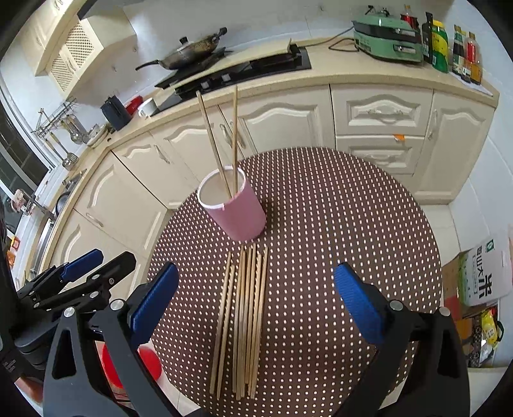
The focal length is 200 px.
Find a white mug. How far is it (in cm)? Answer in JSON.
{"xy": [148, 107], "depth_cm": 75.6}
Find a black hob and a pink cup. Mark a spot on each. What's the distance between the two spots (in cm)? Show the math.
Black hob: pixel (296, 60), depth ≈ 59.9 cm
Pink cup: pixel (241, 216), depth ≈ 28.6 cm
Difference in the image plane ≈ 62.0 cm
Depth difference = 59.9 − 28.6 = 31.3 cm
Distance = √(difference in the image plane² + depth difference²) = √(62.0² + 31.3²) = 69.5 cm
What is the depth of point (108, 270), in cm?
11.3
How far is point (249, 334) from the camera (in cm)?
24.3
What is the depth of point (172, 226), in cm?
42.0
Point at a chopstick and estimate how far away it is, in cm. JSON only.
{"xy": [220, 167], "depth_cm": 29.9}
